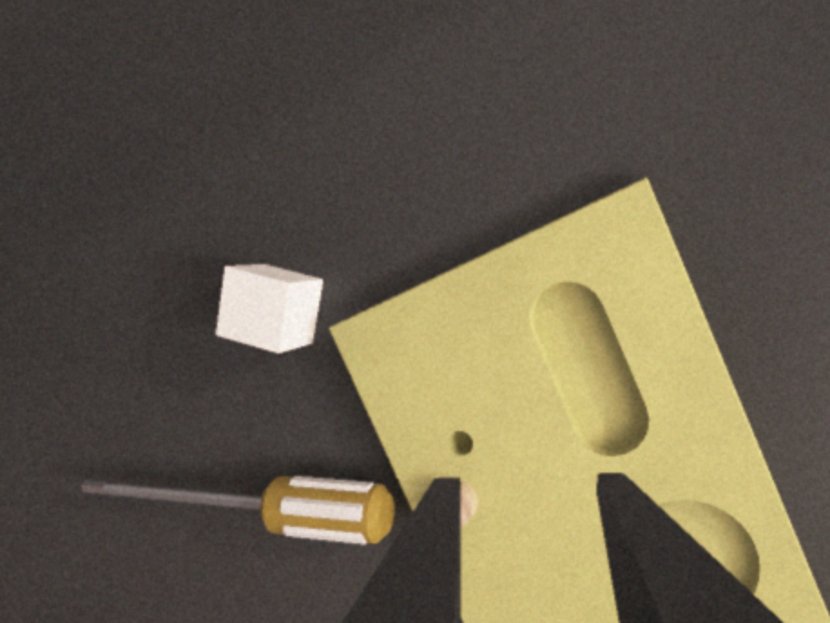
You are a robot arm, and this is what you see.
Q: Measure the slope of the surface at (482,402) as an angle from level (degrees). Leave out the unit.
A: 0
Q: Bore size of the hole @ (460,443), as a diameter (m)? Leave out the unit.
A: 0.008
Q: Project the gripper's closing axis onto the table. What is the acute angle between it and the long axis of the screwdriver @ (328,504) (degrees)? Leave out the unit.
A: 1
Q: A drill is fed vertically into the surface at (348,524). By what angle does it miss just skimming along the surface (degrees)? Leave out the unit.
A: 82
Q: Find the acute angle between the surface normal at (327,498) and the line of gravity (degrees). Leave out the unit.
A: 52
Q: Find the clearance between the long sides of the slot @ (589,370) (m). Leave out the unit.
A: 0.023
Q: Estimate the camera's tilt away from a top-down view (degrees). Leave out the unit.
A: 21
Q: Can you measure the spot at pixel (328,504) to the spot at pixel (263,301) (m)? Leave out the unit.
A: 0.069
